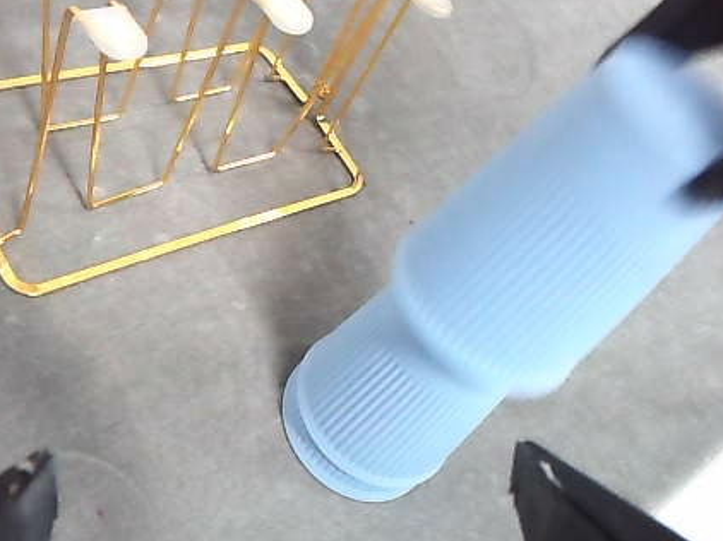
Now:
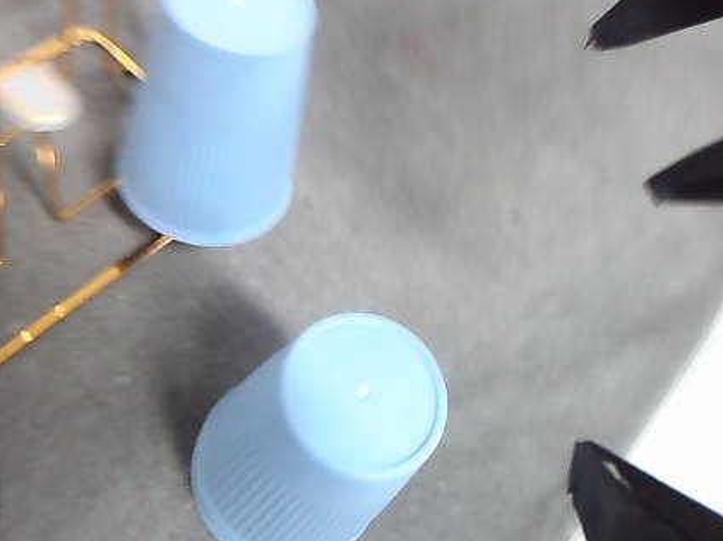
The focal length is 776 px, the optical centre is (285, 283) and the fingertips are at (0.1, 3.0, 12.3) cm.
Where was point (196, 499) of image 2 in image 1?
[284, 415]
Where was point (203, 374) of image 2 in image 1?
[305, 322]
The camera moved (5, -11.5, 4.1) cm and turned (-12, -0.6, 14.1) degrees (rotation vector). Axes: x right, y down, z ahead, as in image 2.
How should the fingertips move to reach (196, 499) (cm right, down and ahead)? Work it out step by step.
Same point in image 1: (284, 415)
Lens distortion: small
Corrected for the turn = (284, 415) rotated by (12, 0.6, -14.1) degrees = (304, 248)
Shift in y = 248 − 499 = -251 px
Pixels from centre = 248 − 283 = -35 px
Depth = (focal length × move down − pixels from centre × move ahead) ÷ shift = (776 × (-11.5) − (-35) × 4.1) ÷ (-251) = (-8924 − (-143.5)) ÷ (-251) = -8780.5 ÷ (-251) = 35.0 cm
Right of the camera = (x − centre x) × depth ÷ focal length = (196 − 285) × 35.0 ÷ 776 = -4.0 cm
Down from the camera = (y − centre y) × depth ÷ focal length = (499 − 283) × 35.0 ÷ 776 = 9.7 cm
From the fingertips = (right, down, depth) − fingertips = (-4.0, 9.7, 35.0) − (0.1, 3.0, 12.3) = (-4.1, 6.7, 22.7) cm
Would closing now pinch that exact spot? no
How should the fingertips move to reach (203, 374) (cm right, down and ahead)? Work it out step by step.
Same point in image 1: (305, 322)
Lens distortion: small
Corrected for the turn = (305, 322) rotated by (12, 0.6, -14.1) degrees = (302, 153)
Shift in y = 153 − 374 = -221 px
Pixels from centre = 153 − 283 = -130 px
Depth = (focal length × move down − pixels from centre × move ahead) ÷ shift = (776 × (-11.5) − (-130) × 4.1) ÷ (-221) = (-8924 − (-533)) ÷ (-221) = -8391 ÷ (-221) = 38.0 cm
Right of the camera = (x − centre x) × depth ÷ focal length = (203 − 285) × 38.0 ÷ 776 = -4.0 cm
Down from the camera = (y − centre y) × depth ÷ focal length = (374 − 283) × 38.0 ÷ 776 = 4.5 cm
From the fingertips = (right, down, depth) − fingertips = (-4.0, 4.5, 38.0) − (0.1, 3.0, 12.3) = (-4.1, 1.5, 25.7) cm
Would closing now pinch that exact spot? no
